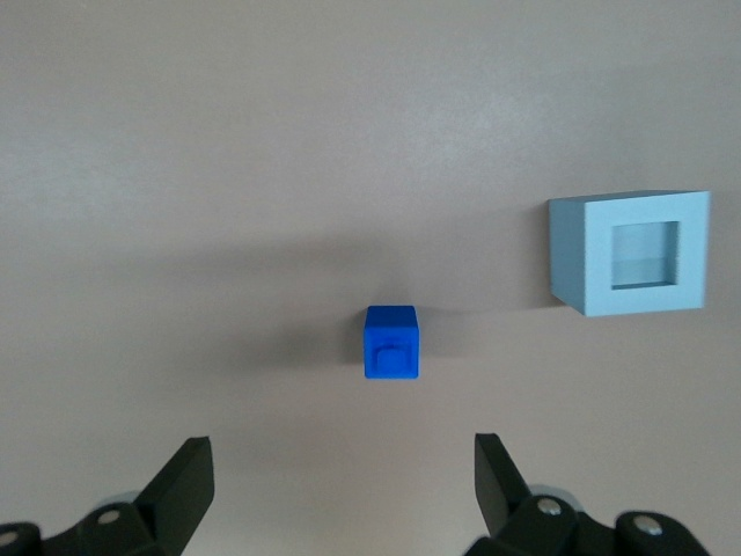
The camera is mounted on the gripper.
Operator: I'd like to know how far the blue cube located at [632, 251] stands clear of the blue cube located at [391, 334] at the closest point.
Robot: 124 millimetres
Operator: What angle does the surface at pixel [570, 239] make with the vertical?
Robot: 2°
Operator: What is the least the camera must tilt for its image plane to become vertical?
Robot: 78°
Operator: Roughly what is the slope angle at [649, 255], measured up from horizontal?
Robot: 3°
